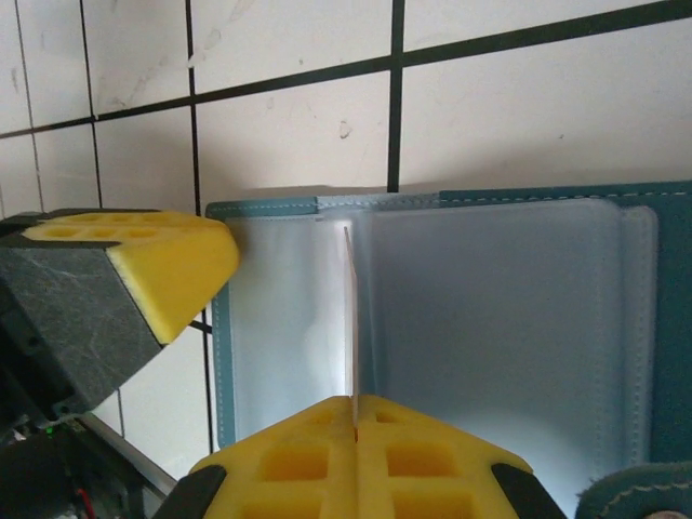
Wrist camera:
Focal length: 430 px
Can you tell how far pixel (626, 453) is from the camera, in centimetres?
about 9.1 centimetres

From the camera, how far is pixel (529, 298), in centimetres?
about 10.0 centimetres

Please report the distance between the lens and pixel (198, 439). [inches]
about 8.5 inches

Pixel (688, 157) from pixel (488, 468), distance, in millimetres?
about 71 millimetres

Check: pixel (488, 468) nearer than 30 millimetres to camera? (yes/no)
no

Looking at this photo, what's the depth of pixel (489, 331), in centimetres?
about 10.6 centimetres

